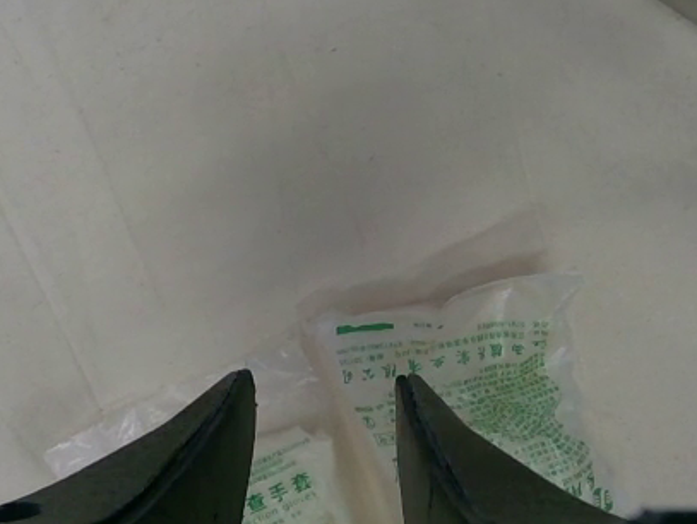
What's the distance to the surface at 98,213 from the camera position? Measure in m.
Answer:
0.220 metres
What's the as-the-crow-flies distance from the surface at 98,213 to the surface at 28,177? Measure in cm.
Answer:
2.4 centimetres
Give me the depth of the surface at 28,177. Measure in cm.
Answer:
21.7 centimetres
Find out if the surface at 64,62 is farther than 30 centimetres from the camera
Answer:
no
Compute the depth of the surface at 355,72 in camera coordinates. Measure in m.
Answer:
0.220 metres
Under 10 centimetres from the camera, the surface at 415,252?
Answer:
no
